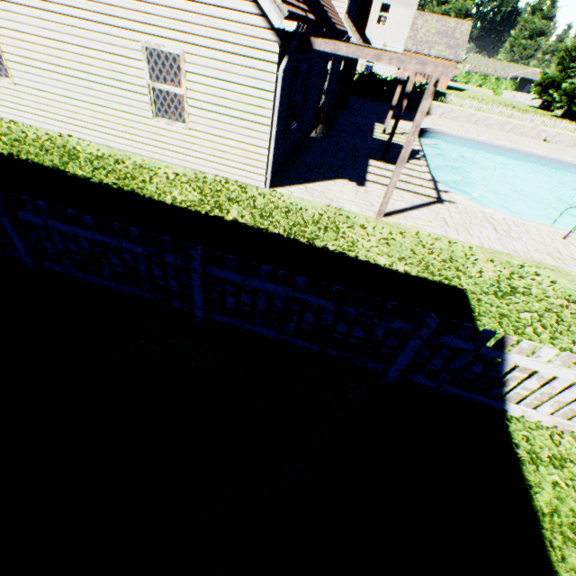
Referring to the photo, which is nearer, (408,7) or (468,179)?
(468,179)

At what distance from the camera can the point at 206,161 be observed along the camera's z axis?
25.1 feet

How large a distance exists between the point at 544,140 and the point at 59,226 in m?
29.6

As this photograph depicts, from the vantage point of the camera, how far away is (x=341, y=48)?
5.65 metres

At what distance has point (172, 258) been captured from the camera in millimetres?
3441

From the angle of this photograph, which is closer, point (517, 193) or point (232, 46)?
point (232, 46)

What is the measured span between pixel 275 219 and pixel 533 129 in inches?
985

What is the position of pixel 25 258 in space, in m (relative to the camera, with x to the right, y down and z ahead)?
(-3.75, -0.42, 4.12)

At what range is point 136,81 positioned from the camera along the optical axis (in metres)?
6.84

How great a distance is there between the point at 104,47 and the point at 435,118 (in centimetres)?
2213

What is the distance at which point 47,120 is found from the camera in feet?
26.5

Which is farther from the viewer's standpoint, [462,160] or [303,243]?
[462,160]

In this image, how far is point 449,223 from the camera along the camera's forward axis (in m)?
7.98

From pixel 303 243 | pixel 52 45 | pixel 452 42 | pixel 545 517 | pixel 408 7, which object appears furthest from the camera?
pixel 452 42

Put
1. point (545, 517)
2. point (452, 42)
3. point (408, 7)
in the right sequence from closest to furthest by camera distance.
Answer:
1. point (545, 517)
2. point (408, 7)
3. point (452, 42)

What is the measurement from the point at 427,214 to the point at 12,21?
1127 centimetres

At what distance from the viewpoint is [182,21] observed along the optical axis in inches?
232

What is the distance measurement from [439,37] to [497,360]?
54978 mm

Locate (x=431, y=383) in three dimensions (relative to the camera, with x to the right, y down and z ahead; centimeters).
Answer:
(183, 122, 367)

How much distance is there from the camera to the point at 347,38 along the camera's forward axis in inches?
458

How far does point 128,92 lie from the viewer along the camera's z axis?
7.04m

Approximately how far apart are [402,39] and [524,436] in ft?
111

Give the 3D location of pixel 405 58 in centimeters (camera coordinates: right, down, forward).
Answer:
(225, -438, 551)
